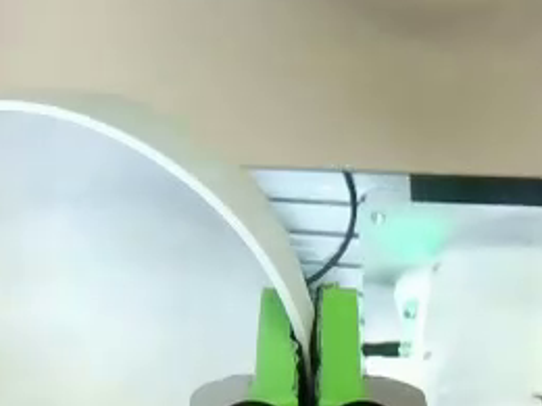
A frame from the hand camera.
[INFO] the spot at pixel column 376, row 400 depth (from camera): 11.6 centimetres
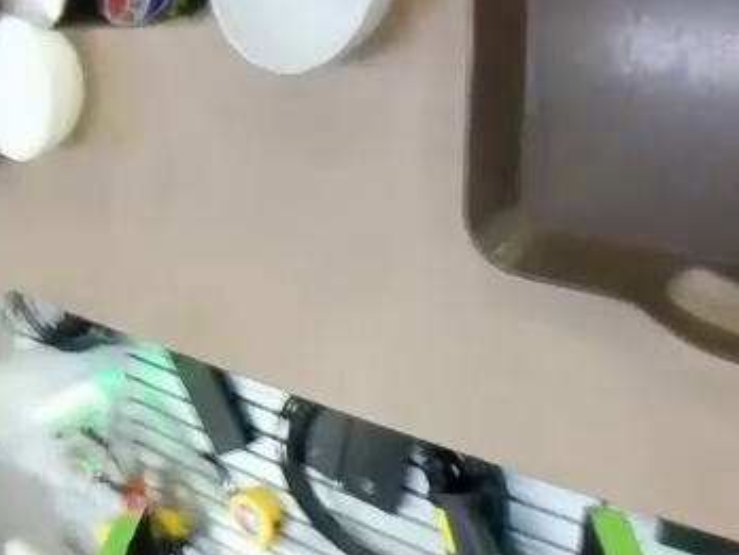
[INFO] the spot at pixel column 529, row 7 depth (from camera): 34.7 centimetres
